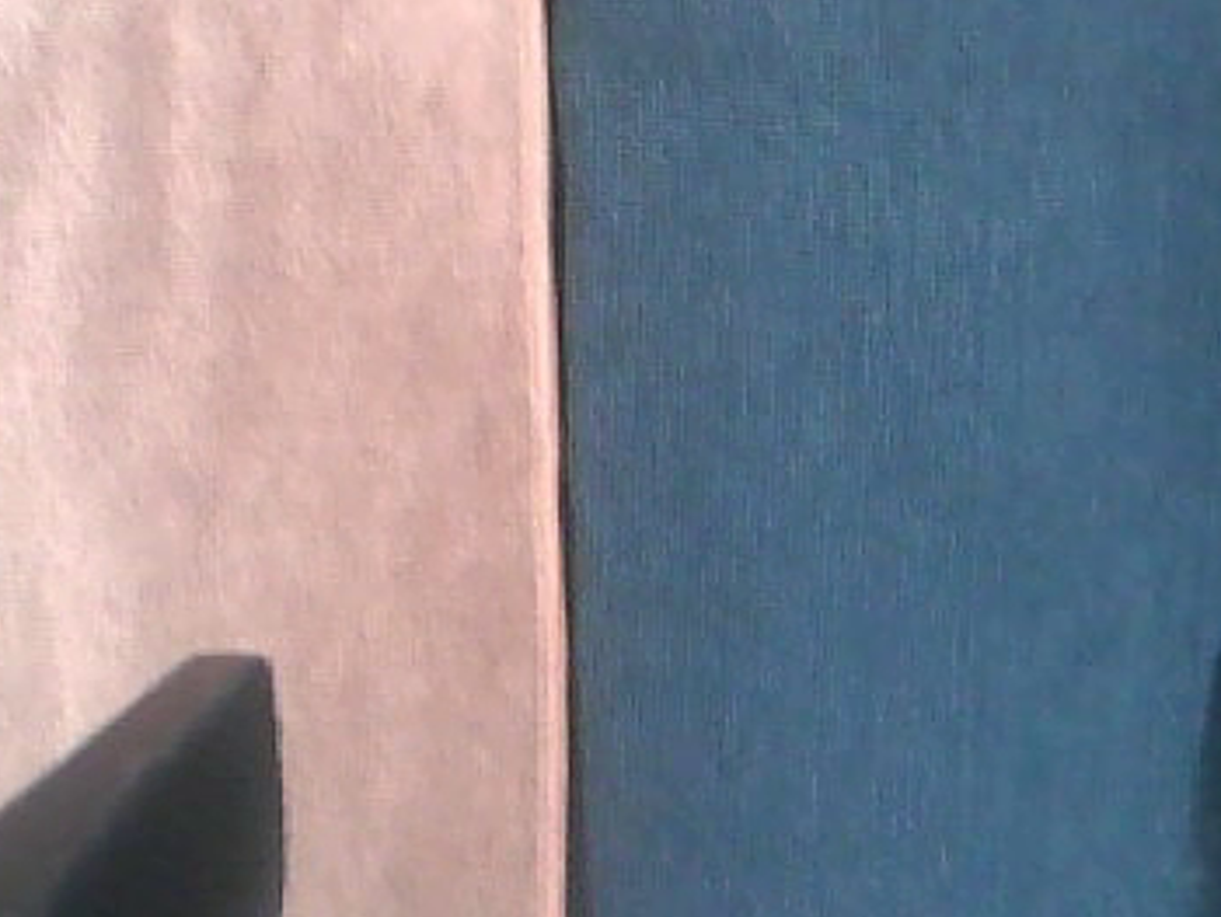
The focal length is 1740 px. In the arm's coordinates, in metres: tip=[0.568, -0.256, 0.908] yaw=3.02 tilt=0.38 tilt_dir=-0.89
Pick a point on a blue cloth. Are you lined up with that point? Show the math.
Blue cloth: pixel (1198, 36)
Where the gripper would land: (986, 428)
Gap right in the picture ≈ 0.029 m
Gap up in the picture ≈ 0.060 m
Picture right, in the arm's axes = (cos(yaw), sin(yaw)) = (cos(3.02), sin(3.02)) = (-0.993, 0.121)
Picture up, in the arm's axes = (-sin(yaw), cos(yaw)) = (-0.121, -0.993)
Move = gap right × picture right + gap up × picture up = 0.029 × (-0.993, 0.121) + 0.060 × (-0.121, -0.993) = (-0.036, -0.056) m
Target = tip + move = (0.568, -0.256) + (-0.036, -0.056) = (0.532, -0.312) m
Length of the move = √((-0.036)² + (-0.056)²) = 0.067 m
Lined up (within 0.02 m)? 0.067 ≥ 0.02, so no
